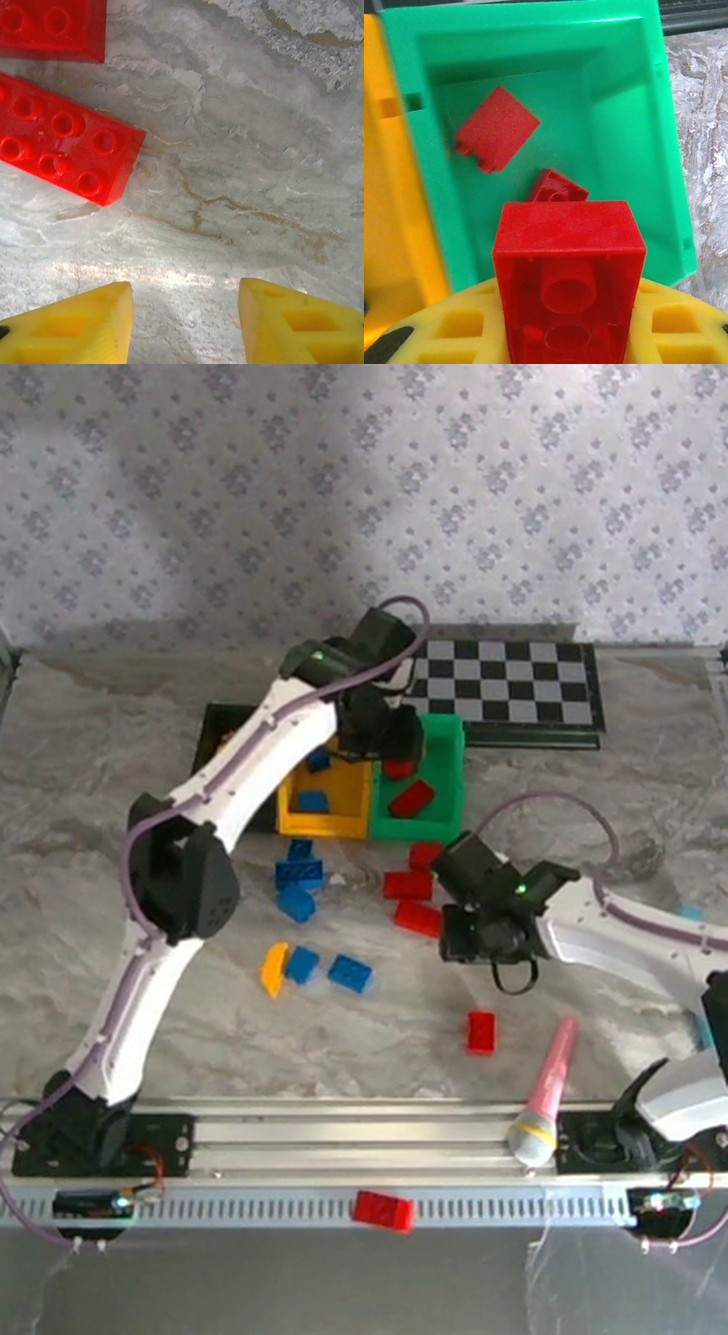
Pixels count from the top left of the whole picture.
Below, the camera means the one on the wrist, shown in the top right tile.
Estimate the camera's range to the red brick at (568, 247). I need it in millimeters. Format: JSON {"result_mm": 53}
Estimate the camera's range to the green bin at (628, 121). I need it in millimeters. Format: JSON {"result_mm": 169}
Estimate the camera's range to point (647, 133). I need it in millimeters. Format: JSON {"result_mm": 155}
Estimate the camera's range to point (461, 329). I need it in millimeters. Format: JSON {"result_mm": 67}
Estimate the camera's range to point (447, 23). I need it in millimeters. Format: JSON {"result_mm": 117}
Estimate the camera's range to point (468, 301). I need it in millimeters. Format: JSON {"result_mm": 75}
